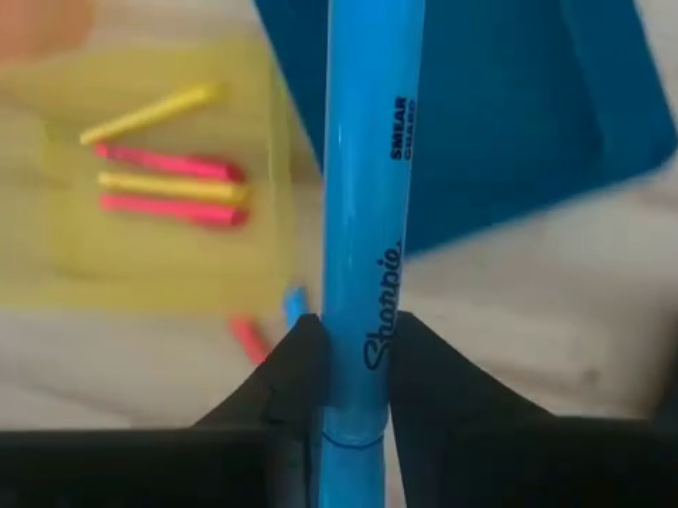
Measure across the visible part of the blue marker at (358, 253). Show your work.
Actual size ≈ 1.6 cm
Edges: (323, 252), (402, 255)
Apparent size = √((402 − 323)² + (255 − 252)²) = 79 px
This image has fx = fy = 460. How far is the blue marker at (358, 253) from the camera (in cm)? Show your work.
Distance from the camera = focal length × actual size / apparent size = 460 × 1.6 / 79 = 9.3 cm
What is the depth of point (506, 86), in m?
0.31
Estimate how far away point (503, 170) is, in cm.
32.2
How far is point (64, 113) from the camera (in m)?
0.40
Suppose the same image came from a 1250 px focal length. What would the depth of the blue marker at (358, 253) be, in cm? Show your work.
Distance from the camera = focal length × actual size / apparent size = 1250 × 1.6 / 79 = 25.3 cm
